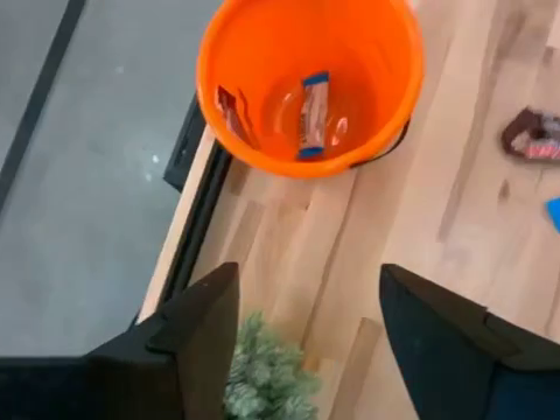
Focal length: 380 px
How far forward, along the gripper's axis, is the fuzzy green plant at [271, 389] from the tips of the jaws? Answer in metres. 0.127 metres
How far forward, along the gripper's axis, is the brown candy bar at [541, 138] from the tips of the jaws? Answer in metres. 0.261 metres
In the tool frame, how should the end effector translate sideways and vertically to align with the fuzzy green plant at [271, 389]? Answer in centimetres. left 1.5 centimetres, down 16.8 centimetres
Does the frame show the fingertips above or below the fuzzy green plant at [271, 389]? above
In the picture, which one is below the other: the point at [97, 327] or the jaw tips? the point at [97, 327]
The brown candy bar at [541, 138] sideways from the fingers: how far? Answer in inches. right 9.4 inches
